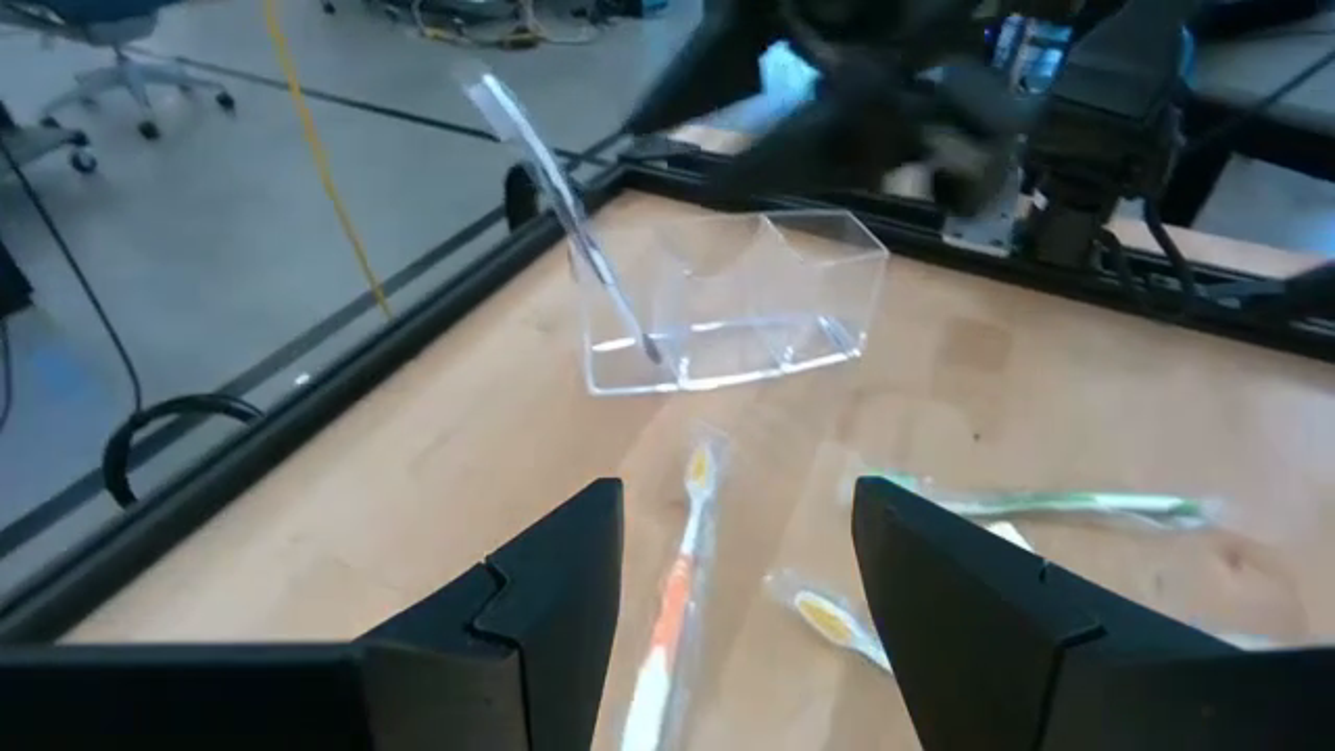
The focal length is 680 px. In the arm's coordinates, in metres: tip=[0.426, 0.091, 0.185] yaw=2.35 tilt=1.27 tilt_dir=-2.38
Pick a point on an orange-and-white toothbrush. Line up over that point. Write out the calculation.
Orange-and-white toothbrush: at (678, 564)
Going straight down, the gripper lands: below the picture
Error right in the picture ≈ 0.002 m
Error up in the picture ≈ 0.127 m
Picture right, in the arm's axes = (cos(yaw), sin(yaw)) = (cos(2.35), sin(2.35)) = (-0.703, 0.711)
Picture up, in the arm's axes = (-sin(yaw), cos(yaw)) = (-0.711, -0.703)
Move = error right × picture right + error up × picture up = 0.002 × (-0.703, 0.711) + 0.127 × (-0.711, -0.703) = (-0.092, -0.088) m
New position = tip + move = (0.426, 0.091) + (-0.092, -0.088) = (0.334, 0.003) m
Length of the move = √((-0.092)² + (-0.088)²) = 0.127 m
Lined up before moving (within 0.02 m)? 0.127 ≥ 0.02, so no
